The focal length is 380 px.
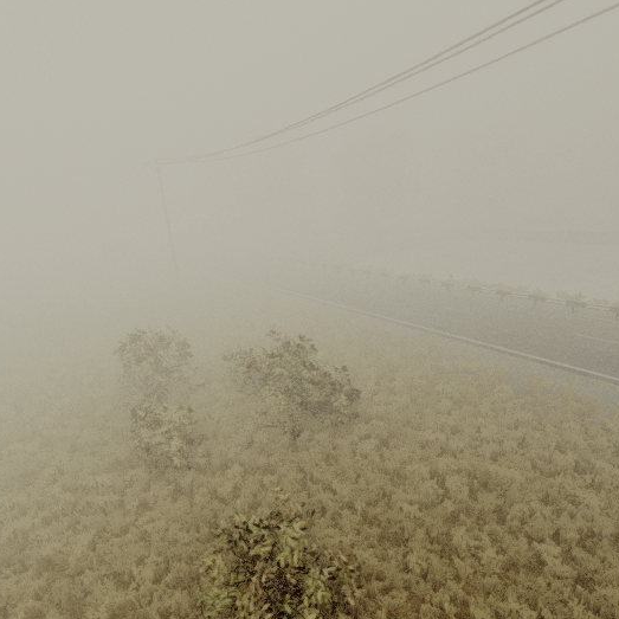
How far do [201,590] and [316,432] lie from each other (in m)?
7.19

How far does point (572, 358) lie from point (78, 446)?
19.9 meters

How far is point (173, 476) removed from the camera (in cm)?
1065

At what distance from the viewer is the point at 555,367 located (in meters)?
16.4

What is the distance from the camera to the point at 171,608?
294 inches

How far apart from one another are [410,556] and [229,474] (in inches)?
206

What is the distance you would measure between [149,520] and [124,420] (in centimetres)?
543

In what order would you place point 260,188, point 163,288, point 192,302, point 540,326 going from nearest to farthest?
point 540,326 < point 192,302 < point 163,288 < point 260,188

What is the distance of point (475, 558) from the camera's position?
8.44 m

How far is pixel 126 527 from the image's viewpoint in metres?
9.48

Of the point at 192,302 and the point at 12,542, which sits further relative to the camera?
the point at 192,302

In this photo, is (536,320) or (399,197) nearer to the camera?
(536,320)

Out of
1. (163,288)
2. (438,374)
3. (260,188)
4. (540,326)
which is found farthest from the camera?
(260,188)

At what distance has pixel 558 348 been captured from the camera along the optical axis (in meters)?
17.8

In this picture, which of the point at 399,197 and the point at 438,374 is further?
the point at 399,197

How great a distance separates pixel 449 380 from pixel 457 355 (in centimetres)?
302

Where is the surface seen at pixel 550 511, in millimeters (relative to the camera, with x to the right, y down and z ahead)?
(5647, 4761, 9105)

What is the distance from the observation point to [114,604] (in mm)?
7362
